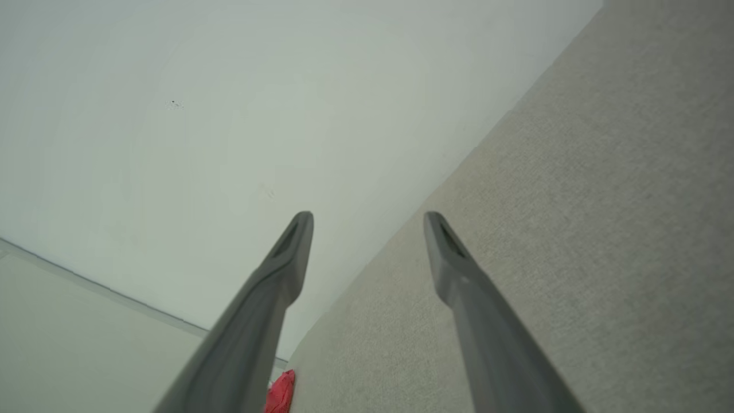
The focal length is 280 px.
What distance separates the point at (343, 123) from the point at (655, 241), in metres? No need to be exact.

0.51 metres

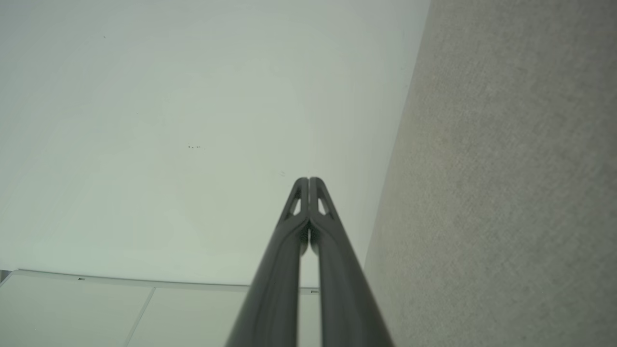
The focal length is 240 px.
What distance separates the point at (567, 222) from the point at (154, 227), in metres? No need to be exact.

0.86 metres

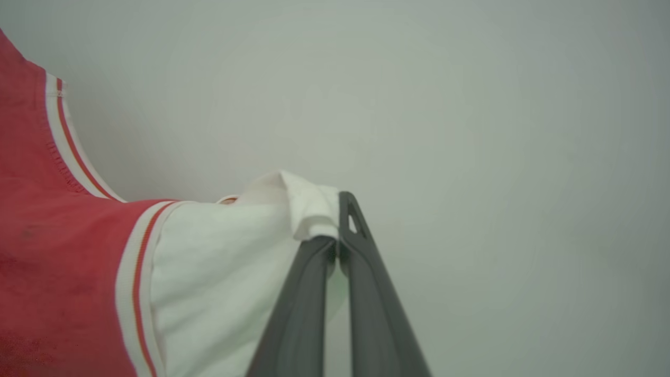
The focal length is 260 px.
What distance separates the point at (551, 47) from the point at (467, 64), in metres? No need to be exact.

0.09 metres

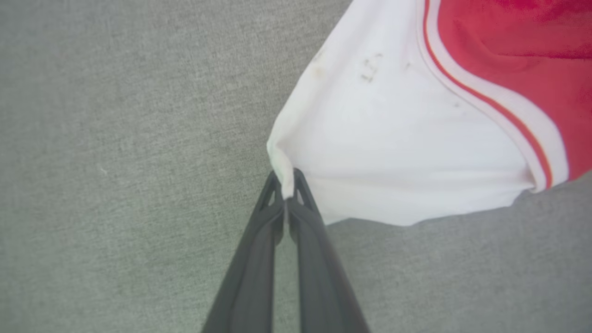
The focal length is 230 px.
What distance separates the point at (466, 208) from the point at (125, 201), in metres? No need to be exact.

0.19 metres

